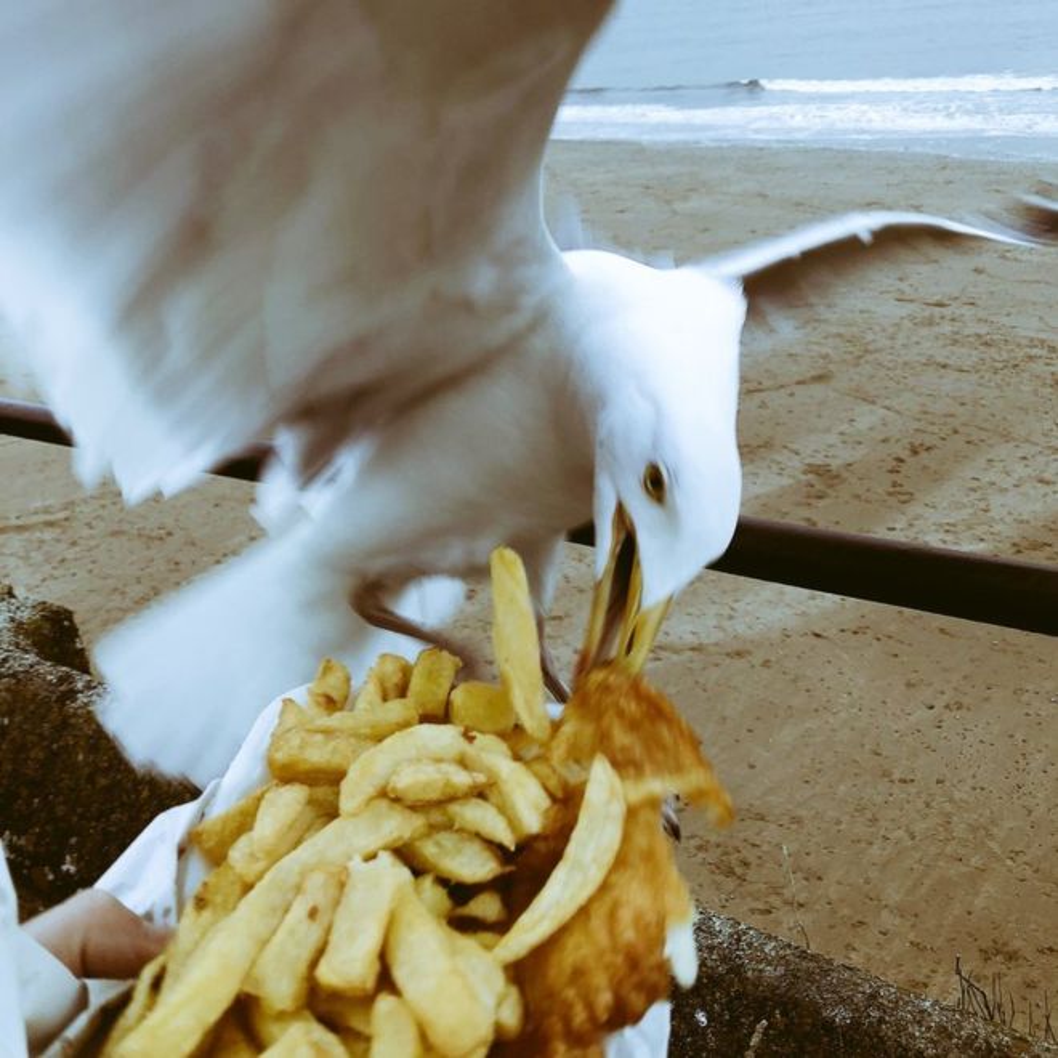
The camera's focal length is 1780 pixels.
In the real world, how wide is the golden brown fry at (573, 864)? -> about 1.5 cm
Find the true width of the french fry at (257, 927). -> about 1.4 cm
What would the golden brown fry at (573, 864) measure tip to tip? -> about 6.9 cm
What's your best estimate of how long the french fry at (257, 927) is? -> about 11.9 cm
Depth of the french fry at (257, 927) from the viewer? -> about 58.1 cm
